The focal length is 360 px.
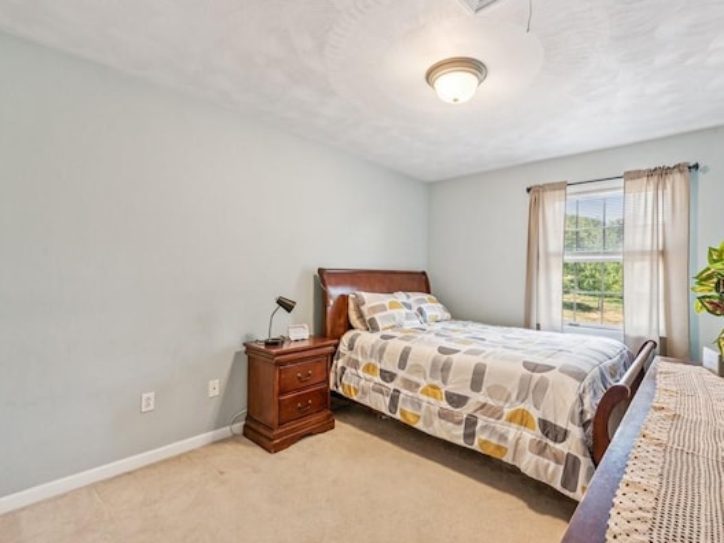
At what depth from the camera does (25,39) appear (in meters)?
2.01

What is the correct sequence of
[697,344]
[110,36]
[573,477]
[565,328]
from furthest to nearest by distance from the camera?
[565,328] > [697,344] > [110,36] > [573,477]

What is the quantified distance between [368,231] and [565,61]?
2.27 meters

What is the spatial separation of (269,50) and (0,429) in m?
2.36

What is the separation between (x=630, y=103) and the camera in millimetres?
2308

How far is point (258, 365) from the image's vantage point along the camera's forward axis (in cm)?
264

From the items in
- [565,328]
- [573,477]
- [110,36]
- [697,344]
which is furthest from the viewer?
[565,328]

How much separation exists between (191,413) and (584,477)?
2387 mm

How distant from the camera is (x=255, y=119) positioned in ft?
9.38

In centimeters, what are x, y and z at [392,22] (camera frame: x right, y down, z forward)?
(15, -116, 168)

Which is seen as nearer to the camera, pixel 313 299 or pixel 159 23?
pixel 159 23

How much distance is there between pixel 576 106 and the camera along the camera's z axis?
2.38 meters

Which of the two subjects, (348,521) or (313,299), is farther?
(313,299)

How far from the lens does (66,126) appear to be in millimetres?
2115

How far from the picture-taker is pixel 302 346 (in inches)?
105

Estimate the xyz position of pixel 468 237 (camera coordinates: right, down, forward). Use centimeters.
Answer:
(126, -39, 411)

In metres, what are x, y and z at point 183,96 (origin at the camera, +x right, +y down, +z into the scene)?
(-1.19, -1.17, 2.53)

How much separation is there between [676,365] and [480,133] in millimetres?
2137

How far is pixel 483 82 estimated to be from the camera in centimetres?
215

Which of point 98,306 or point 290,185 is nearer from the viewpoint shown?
point 98,306

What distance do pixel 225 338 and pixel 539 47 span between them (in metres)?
2.67

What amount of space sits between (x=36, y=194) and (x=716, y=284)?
297 centimetres

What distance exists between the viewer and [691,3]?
4.71 ft
